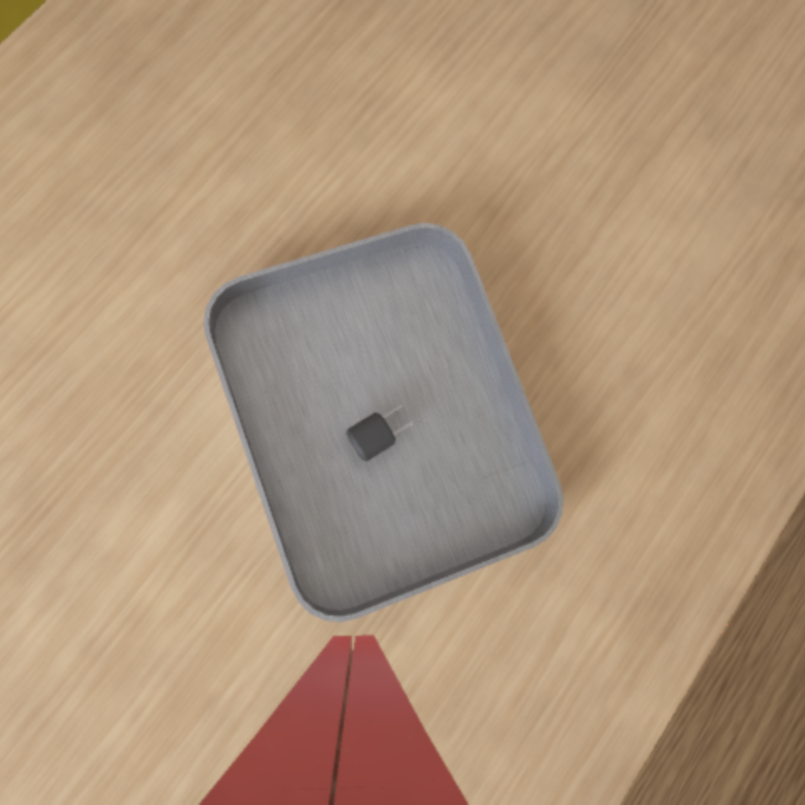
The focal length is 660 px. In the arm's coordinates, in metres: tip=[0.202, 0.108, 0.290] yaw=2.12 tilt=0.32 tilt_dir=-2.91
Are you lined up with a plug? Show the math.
Plug: at (373, 435)
Where the gripper would land: (334, 563)
Gap right in the picture ≈ 0.024 m
Gap up in the picture ≈ 0.079 m
Picture right, in the arm's axes = (cos(yaw), sin(yaw)) = (cos(2.12), sin(2.12)) = (-0.522, 0.853)
Picture up, in the arm's axes = (-sin(yaw), cos(yaw)) = (-0.853, -0.522)
Move = gap right × picture right + gap up × picture up = 0.024 × (-0.522, 0.853) + 0.079 × (-0.853, -0.522) = (-0.080, -0.021) m
Target = tip + move = (0.202, 0.108) + (-0.080, -0.021) = (0.122, 0.087) m
Distance to move = √((-0.080)² + (-0.021)²) = 0.083 m
Lined up (within 0.02 m)? 0.083 ≥ 0.02, so no
